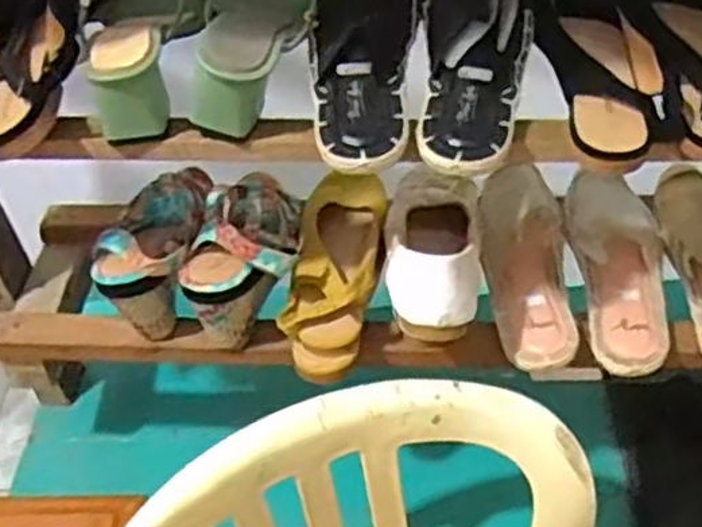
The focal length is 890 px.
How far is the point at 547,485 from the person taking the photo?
75.5cm

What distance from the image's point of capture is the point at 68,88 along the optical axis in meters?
0.67

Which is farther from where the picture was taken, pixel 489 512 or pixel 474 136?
pixel 489 512

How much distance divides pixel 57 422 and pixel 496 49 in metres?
0.65

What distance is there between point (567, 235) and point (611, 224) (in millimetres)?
44

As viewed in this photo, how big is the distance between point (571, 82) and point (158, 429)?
0.62 metres

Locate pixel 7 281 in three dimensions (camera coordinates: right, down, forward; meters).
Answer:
(-0.334, 0.017, 0.886)

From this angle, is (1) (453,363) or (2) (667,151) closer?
(2) (667,151)

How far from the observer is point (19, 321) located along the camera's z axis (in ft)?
2.72

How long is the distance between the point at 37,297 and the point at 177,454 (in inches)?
9.81

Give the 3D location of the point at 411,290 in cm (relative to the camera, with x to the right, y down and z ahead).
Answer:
(4.7, 2.1, 69.4)

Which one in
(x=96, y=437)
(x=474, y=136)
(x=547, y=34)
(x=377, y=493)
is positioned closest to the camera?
(x=474, y=136)

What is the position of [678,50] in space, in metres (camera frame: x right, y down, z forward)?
(0.243, -0.158, 0.650)

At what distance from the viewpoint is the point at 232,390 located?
102.6 cm

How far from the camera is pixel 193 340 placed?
2.696ft

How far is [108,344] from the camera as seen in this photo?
2.601ft

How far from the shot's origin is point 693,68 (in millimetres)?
637

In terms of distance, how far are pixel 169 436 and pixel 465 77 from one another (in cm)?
57.3

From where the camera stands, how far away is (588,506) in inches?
29.71

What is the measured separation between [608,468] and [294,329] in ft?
1.28

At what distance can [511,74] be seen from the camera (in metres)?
0.65

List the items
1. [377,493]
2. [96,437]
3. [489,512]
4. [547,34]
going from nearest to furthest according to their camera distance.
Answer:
[547,34]
[377,493]
[489,512]
[96,437]

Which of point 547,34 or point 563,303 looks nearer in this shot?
point 547,34
